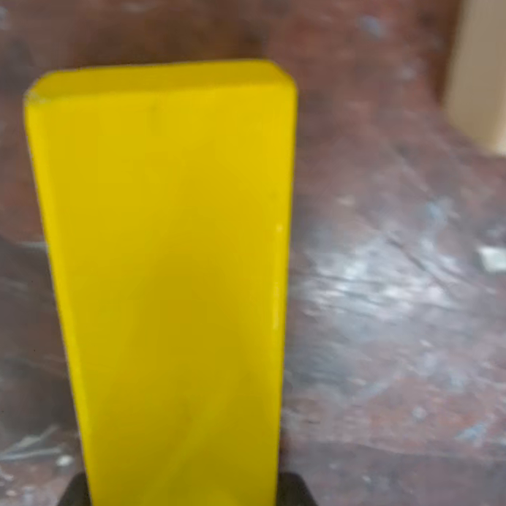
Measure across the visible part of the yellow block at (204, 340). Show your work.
Physical size ≈ 2.9 cm
Edge pixels: (66, 348), (283, 337)
Size in the image = √((283 − 66)² + (348 − 337)²) = 217 px
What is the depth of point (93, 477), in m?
0.075
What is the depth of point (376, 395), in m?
0.091
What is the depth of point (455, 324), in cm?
8.5
